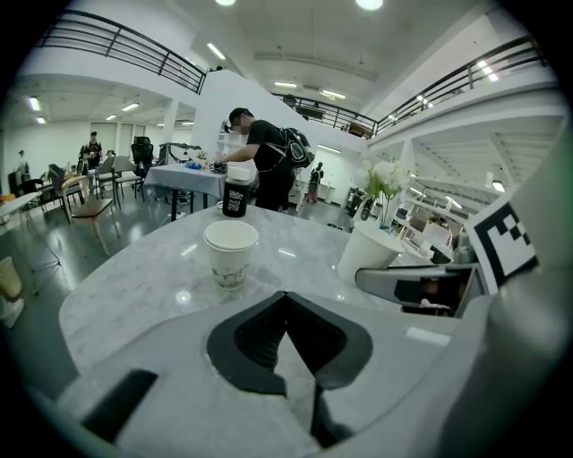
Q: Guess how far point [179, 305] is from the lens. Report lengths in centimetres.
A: about 14.0 cm
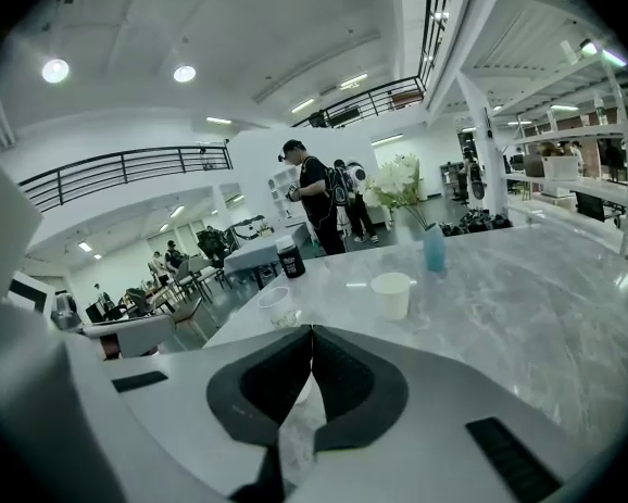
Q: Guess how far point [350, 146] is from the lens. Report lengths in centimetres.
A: about 311.1 cm
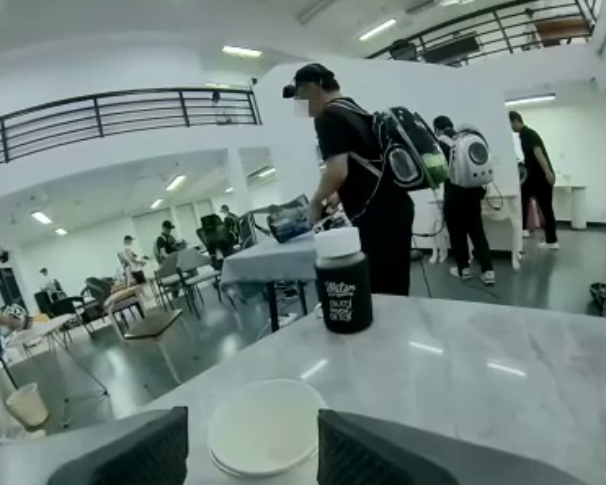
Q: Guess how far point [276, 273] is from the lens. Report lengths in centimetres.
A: about 124.6 cm
